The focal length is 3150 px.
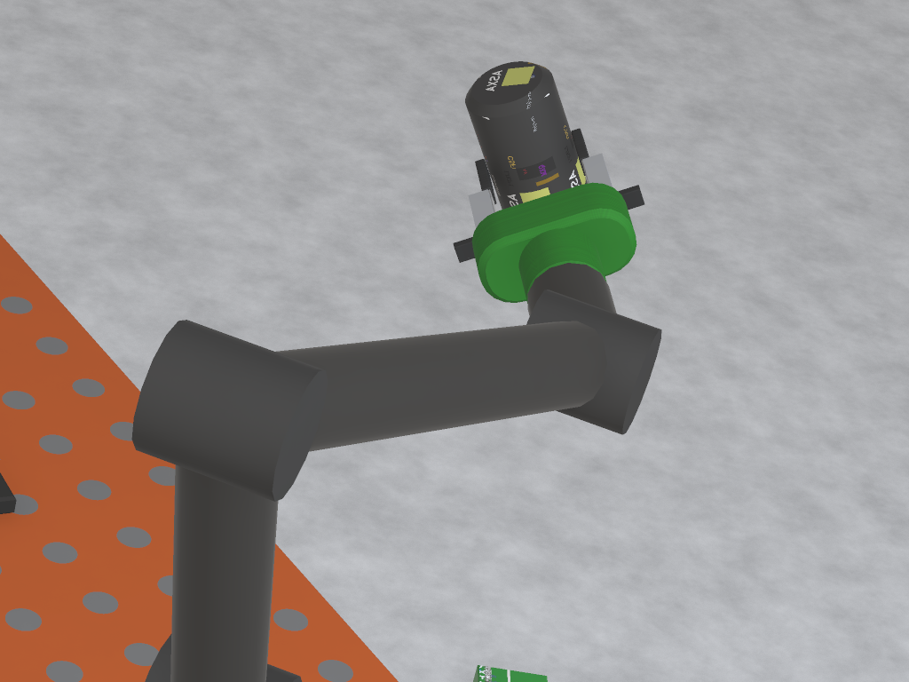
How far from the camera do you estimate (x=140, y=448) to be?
154.7 centimetres

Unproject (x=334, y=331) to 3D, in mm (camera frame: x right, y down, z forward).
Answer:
(-146, -11, 3830)

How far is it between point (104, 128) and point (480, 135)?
6.877ft

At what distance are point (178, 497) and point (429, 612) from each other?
5.936ft

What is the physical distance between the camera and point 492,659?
3.34 metres

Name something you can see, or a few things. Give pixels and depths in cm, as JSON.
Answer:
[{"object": "jar", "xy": [523, 132], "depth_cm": 208.6}]

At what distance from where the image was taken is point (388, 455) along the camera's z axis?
3.63m

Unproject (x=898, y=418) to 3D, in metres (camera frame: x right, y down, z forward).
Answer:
(0.555, 0.097, 3.938)

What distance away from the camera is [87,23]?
4383mm

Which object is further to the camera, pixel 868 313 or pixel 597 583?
pixel 868 313

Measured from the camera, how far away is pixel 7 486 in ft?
6.86

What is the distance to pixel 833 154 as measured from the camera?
4.53 metres

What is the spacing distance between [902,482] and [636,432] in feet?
1.08

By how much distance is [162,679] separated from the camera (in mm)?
1742

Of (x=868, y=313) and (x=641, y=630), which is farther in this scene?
(x=868, y=313)

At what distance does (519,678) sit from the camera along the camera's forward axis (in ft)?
5.81

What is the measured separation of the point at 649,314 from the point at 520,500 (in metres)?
0.50

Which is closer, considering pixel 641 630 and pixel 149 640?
pixel 149 640
